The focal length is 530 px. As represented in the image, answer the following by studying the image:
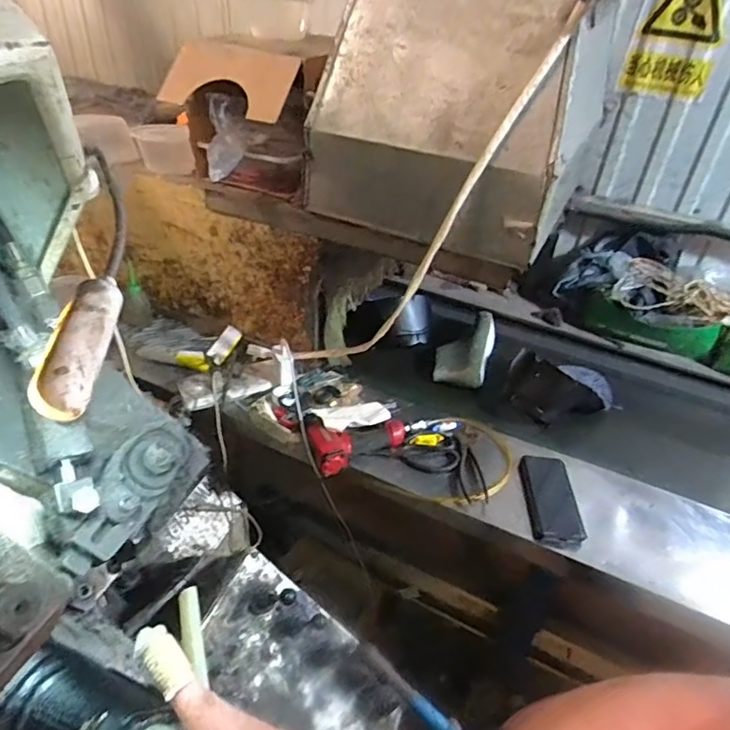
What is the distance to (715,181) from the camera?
1206 mm

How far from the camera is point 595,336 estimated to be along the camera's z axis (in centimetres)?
135.9

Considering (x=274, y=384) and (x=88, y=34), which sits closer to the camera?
(x=274, y=384)

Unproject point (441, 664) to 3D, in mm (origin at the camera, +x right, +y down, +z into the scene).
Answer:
(212, 830, 1467)

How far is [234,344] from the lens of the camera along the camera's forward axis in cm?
120.5

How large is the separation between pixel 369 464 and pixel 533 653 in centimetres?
77.4

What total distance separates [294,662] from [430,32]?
3.134 feet

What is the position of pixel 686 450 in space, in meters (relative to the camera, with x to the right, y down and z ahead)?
(0.677, 0.179, 1.112)

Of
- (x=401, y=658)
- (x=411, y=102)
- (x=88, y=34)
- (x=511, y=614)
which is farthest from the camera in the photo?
(x=88, y=34)

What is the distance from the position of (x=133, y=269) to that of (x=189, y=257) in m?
0.183

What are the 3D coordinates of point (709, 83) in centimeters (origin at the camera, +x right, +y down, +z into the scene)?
(76.9, -62.8, 118.1)

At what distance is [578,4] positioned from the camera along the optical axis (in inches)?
28.78

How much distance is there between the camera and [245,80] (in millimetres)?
866

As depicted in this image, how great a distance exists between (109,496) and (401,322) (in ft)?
3.209

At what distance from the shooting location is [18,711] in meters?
0.324

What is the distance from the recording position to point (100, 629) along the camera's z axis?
16.82 inches

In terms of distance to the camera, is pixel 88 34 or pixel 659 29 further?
pixel 88 34

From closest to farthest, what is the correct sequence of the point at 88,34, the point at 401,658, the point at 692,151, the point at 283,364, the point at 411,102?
the point at 411,102
the point at 283,364
the point at 692,151
the point at 401,658
the point at 88,34

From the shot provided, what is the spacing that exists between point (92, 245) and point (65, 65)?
122.4 centimetres

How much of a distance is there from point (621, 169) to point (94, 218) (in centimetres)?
127.2

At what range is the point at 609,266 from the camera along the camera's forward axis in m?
1.319

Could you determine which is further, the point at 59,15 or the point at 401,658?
the point at 59,15

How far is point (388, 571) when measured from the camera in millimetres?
1528
